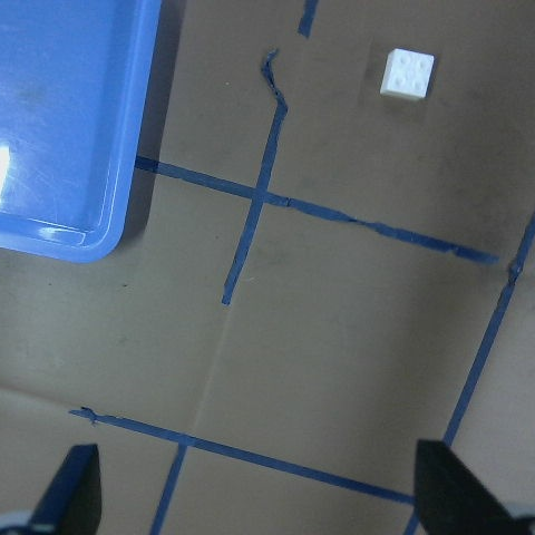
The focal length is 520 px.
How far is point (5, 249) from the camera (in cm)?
46.1
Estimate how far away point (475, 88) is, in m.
0.429
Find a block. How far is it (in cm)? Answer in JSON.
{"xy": [408, 69], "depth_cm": 40.7}
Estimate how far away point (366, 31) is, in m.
0.423
